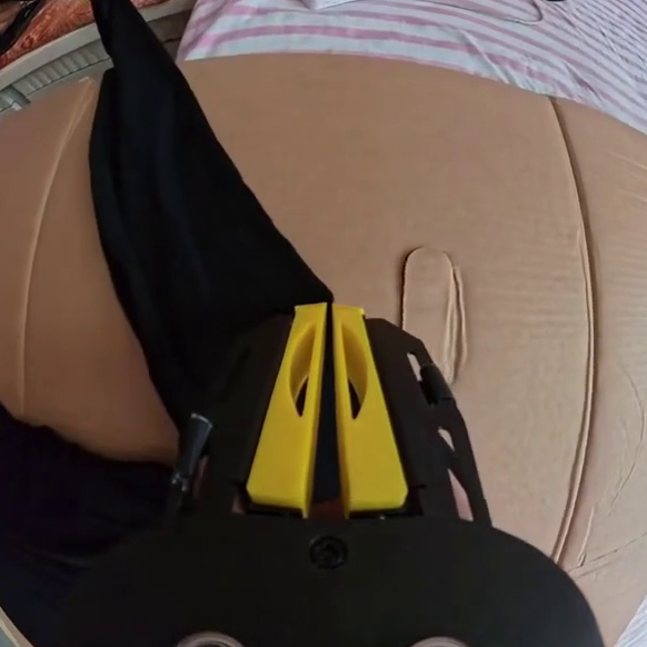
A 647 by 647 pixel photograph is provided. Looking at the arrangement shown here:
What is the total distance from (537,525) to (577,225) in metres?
0.286

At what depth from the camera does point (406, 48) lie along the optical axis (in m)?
0.249

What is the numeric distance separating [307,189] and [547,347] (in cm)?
23.9

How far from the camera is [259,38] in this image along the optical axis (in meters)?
0.248

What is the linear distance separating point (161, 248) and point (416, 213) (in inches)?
7.91

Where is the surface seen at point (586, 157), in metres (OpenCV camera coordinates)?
(0.284, -0.177, 0.234)

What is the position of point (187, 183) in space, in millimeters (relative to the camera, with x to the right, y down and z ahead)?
(-111, -111, 224)

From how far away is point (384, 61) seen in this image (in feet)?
0.801

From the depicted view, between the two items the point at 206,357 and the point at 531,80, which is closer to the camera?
the point at 206,357

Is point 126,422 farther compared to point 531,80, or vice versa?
point 531,80

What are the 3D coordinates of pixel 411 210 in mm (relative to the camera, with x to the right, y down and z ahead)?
(70, -89, 232)

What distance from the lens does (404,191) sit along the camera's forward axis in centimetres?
23.3

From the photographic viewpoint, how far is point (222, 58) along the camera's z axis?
0.243 meters

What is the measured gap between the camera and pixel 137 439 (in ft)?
0.702

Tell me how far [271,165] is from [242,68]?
0.129 meters

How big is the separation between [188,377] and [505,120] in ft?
1.202

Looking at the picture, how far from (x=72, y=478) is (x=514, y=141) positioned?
19.56 inches

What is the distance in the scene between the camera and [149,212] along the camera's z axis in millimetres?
220

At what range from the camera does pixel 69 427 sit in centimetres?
21.4

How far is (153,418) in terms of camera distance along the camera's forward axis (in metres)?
0.215
